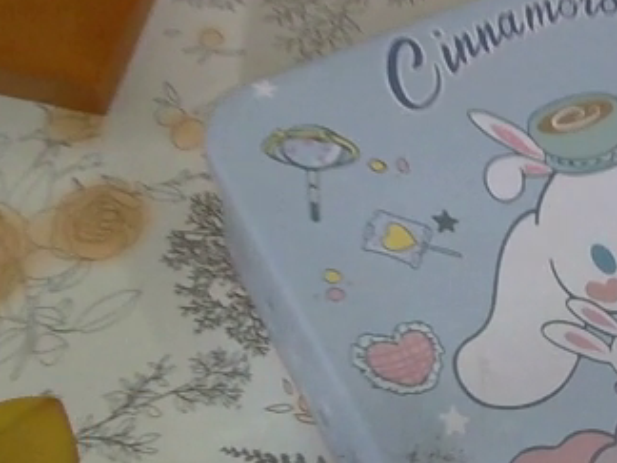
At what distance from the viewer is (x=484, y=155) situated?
183mm

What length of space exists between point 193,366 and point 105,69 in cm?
10.5

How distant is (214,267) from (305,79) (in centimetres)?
8.2

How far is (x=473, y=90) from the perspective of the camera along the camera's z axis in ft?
0.627

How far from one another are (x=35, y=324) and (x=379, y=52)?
132 millimetres

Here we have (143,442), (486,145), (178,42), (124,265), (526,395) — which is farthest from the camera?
(178,42)

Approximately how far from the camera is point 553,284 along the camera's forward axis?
17.0 centimetres

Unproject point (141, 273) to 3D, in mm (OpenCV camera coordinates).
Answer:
(-51, 13, 247)

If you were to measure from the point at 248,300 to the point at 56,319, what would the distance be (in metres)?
0.057

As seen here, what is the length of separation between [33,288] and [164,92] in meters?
0.080

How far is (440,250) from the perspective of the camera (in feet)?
0.565

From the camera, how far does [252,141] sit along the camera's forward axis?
0.182 metres

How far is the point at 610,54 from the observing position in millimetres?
199

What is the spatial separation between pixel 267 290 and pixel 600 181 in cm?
8.8

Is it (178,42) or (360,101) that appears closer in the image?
(360,101)

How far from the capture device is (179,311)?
24.3cm

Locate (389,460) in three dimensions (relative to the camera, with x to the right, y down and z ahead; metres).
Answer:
(0.017, 0.046, 0.154)

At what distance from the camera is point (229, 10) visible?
0.292 meters

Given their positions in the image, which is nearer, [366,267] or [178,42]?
[366,267]

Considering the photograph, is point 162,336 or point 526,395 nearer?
point 526,395

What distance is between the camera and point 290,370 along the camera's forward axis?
0.227m

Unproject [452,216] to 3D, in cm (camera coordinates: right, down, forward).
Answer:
(3.5, -0.4, 17.6)

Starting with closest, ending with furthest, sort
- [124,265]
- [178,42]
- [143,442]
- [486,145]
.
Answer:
[486,145]
[143,442]
[124,265]
[178,42]
